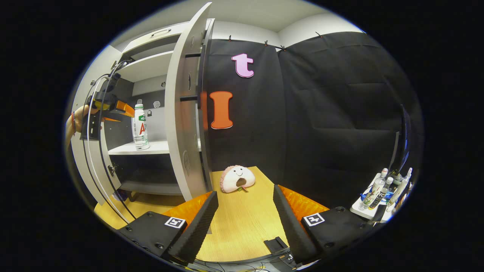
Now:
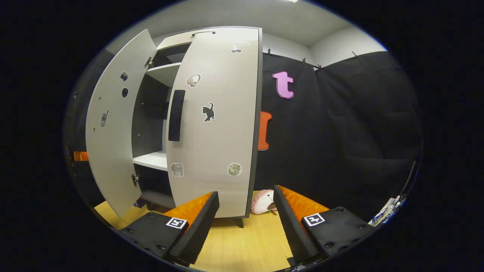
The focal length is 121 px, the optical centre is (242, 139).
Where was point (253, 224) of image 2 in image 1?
[225, 203]
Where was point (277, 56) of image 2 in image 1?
[238, 40]
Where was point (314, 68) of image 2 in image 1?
[277, 48]
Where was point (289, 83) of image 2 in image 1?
[248, 63]
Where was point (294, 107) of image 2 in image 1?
[255, 85]
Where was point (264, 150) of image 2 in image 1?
[228, 128]
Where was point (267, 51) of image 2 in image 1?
[228, 37]
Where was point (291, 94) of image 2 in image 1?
[251, 73]
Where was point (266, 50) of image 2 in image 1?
[227, 36]
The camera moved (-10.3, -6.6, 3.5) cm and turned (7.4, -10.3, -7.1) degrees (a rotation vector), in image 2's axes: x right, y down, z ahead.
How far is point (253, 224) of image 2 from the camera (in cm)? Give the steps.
Match in image 1: (225, 203)
Lens distortion: too large to triangulate
Depth ≈ 48.6 cm
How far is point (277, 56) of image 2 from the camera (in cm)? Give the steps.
Match in image 1: (238, 40)
Lens distortion: too large to triangulate
Depth ≈ 89.1 cm
